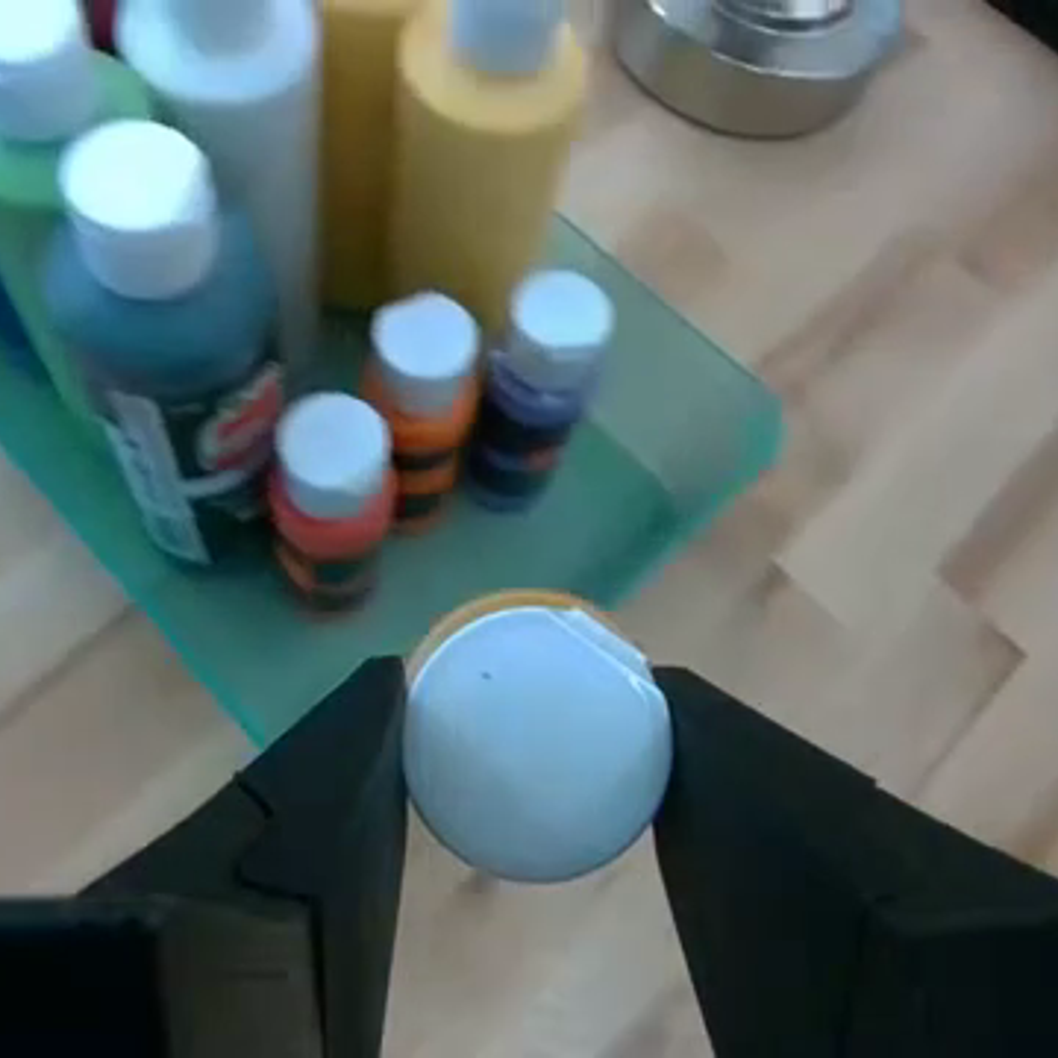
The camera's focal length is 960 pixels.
Benchmarked against the translucent green tray at (680, 439), is the white cap at (139, 174) farther or closer from the viewer's standpoint?
Closer

Please state whether the translucent green tray at (680, 439) is down or up from the white cap at (139, 174) in the image frame.
Down

Hey, can you tell me if the white cap at (139, 174) is narrower than 2.5in?
Yes

